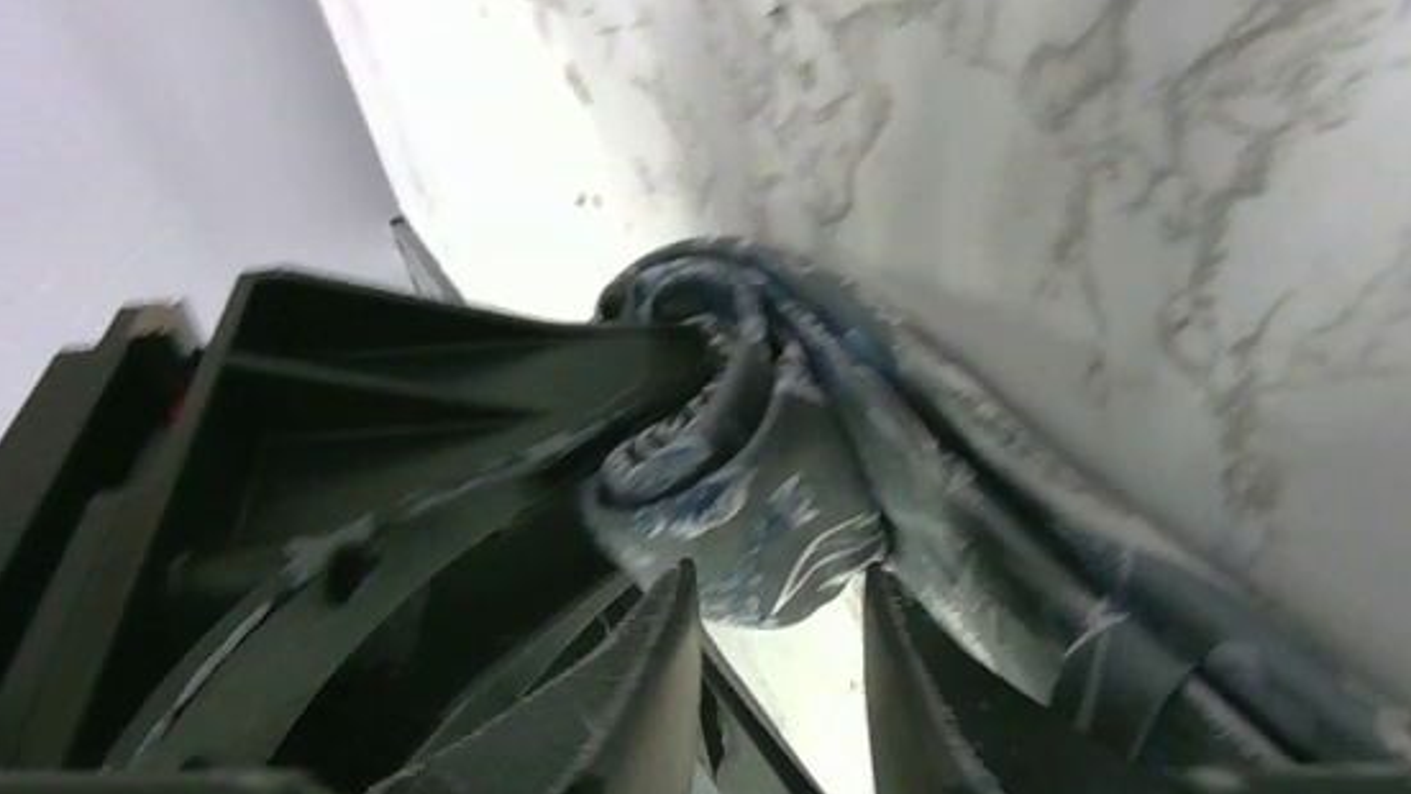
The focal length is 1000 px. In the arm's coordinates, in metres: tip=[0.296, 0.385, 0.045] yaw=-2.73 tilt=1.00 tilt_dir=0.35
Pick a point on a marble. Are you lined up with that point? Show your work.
Marble: pixel (1222, 129)
Where the gripper would land, going straight down: (911, 520)
Offset right in the image ≈ 0.026 m
Offset up in the image ≈ 0.078 m
Image right, in the arm's axes = (cos(yaw), sin(yaw)) = (cos(-2.73), sin(-2.73)) = (-0.916, -0.400)
Image up, in the arm's axes = (-sin(yaw), cos(yaw)) = (0.400, -0.916)
Move = offset right × image right + offset up × image up = 0.026 × (-0.916, -0.400) + 0.078 × (0.400, -0.916) = (0.007, -0.082) m
New position = tip + move = (0.296, 0.385) + (0.007, -0.082) = (0.303, 0.303) m
Length of the move = √(0.007² + (-0.082)²) = 0.082 m
Lined up (within 0.02 m)? 0.082 ≥ 0.02, so no
